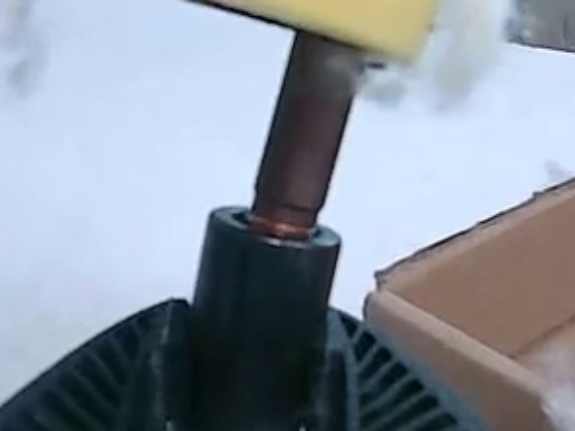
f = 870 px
Estimate the distance that separates the black cylindrical sleeve located at (253,305) and pixel (307,263).
About 0.3 in

Please identify which of the black cylindrical sleeve located at (253,305) and pixel (152,195) is nearest the camera.
The black cylindrical sleeve located at (253,305)

Pixel (98,144) is less than 20 in from camera, true? True or false?
True

Which is more close to camera, pixel (140,301) or pixel (304,253)?
Pixel (304,253)

what's the gap in depth from pixel (222,263) to pixel (57,200)
About 8.8 in

What's the straight distance from pixel (152,195) over to pixel (140,301)?
About 3.0 in

